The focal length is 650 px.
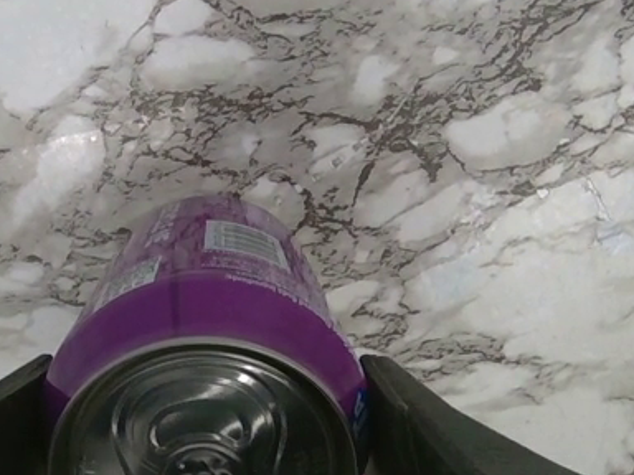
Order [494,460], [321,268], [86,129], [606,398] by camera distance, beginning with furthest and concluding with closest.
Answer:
[606,398], [321,268], [86,129], [494,460]

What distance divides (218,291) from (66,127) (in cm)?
11.5

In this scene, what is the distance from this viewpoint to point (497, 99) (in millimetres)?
218

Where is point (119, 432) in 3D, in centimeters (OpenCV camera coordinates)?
(-3.3, 3.3, 10.3)

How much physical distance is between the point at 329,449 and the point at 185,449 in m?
0.025

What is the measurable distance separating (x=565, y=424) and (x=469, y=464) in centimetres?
18.4

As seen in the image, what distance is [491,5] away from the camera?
0.211 meters

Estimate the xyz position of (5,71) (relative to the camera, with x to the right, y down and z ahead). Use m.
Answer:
(-0.095, -0.051, 0.193)

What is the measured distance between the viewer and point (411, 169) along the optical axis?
0.717 ft

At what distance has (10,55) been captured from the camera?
0.631 feet

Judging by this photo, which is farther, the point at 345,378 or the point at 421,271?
the point at 421,271

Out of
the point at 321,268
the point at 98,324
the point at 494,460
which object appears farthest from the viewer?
the point at 321,268

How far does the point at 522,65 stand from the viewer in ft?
0.711

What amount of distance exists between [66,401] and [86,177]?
0.380 feet

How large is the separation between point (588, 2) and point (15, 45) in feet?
0.579

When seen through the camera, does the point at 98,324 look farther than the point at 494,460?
Yes

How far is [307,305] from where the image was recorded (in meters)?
0.123

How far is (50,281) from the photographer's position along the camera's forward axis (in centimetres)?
20.8

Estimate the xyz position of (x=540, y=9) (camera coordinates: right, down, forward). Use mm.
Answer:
(68, -70, 214)

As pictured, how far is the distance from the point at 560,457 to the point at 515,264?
0.081 m

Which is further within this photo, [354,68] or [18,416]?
[354,68]

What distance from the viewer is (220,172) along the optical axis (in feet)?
0.687

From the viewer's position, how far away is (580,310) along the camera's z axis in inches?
9.40
